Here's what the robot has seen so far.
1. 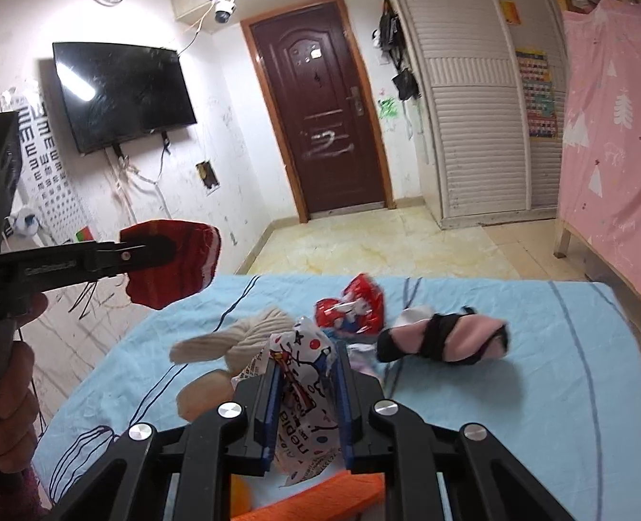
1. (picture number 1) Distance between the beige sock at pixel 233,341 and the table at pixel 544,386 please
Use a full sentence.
The 3D distance between the beige sock at pixel 233,341 and the table at pixel 544,386 comes to 241 mm.
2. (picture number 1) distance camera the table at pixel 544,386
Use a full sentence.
The picture puts the table at pixel 544,386 at a depth of 155 mm.
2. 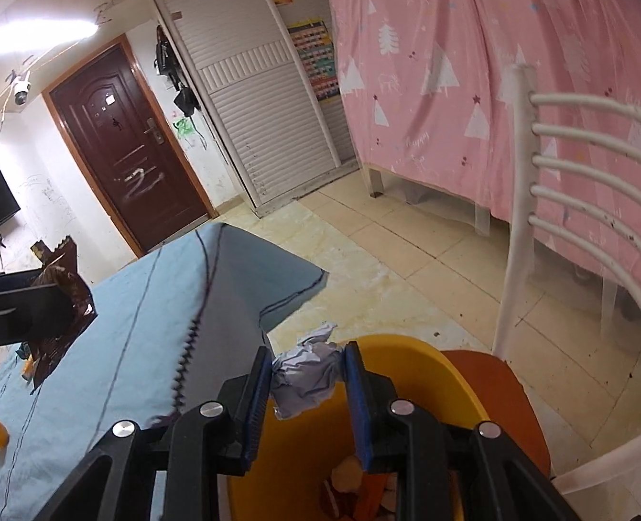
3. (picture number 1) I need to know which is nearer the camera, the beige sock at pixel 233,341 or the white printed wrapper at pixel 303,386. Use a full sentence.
The beige sock at pixel 233,341 and the white printed wrapper at pixel 303,386 differ in depth, and the closer of them is the white printed wrapper.
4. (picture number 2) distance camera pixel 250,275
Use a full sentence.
The estimated depth of pixel 250,275 from the camera is 385 mm.
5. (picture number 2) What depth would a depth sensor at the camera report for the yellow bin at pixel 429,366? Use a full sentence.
From the look of it, the yellow bin at pixel 429,366 is 243 mm from the camera.
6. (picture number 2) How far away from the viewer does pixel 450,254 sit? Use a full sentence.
In camera coordinates, pixel 450,254 has a depth of 1257 mm.
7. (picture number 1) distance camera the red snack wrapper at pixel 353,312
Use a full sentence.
Along the camera's viewing axis, the red snack wrapper at pixel 353,312 is 247 mm out.
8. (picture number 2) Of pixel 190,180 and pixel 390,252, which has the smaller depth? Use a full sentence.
Weighing pixel 190,180 against pixel 390,252 for camera distance, the nearer is pixel 390,252.
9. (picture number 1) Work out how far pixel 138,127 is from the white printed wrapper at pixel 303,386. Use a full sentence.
The estimated distance from the white printed wrapper at pixel 303,386 to pixel 138,127 is 1444 mm.
